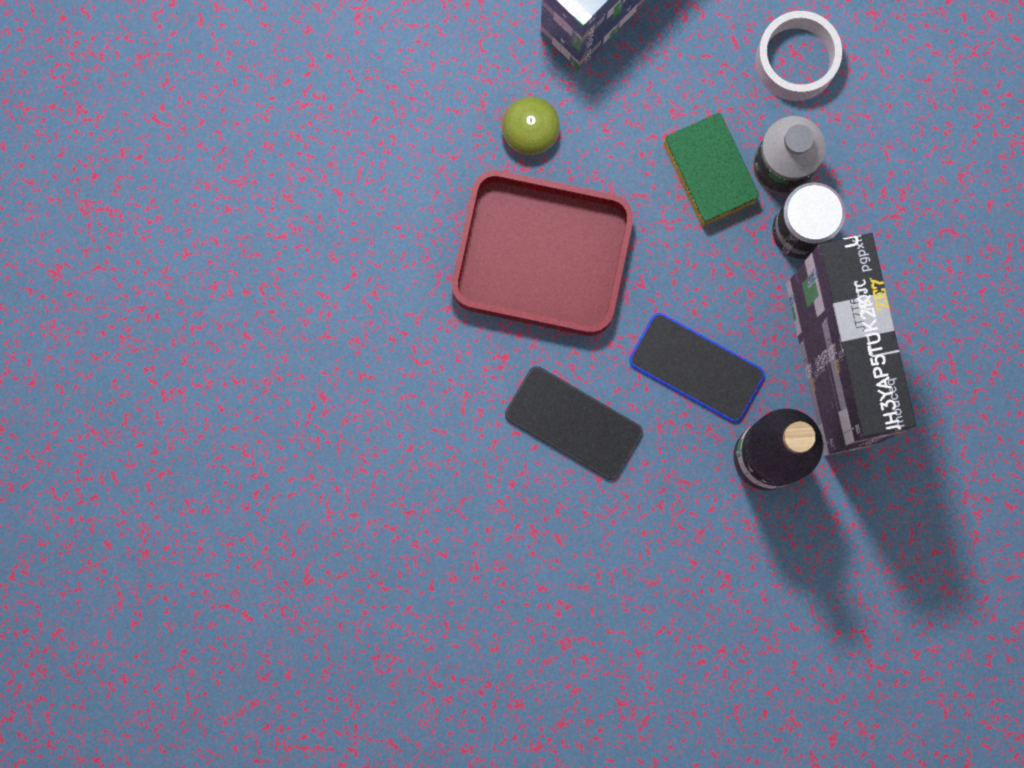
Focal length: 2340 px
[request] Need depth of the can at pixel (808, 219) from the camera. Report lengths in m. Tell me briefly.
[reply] 2.50 meters from the camera.
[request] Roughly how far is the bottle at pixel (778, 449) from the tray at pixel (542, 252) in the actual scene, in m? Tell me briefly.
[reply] 0.41 meters or so.
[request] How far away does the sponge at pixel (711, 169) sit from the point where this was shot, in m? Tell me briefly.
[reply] Roughly 2.59 meters.
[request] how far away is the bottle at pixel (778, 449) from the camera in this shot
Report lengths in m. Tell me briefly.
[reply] Estimated at 2.36 meters.
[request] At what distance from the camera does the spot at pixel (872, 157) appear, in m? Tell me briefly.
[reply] I'd estimate 2.63 meters.
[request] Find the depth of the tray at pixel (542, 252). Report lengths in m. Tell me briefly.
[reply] Roughly 2.62 meters from the viewpoint.
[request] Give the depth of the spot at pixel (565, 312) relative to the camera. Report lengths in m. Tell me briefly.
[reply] About 2.61 meters from the camera.
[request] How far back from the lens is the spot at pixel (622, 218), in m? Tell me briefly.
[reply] Maybe 2.62 meters.
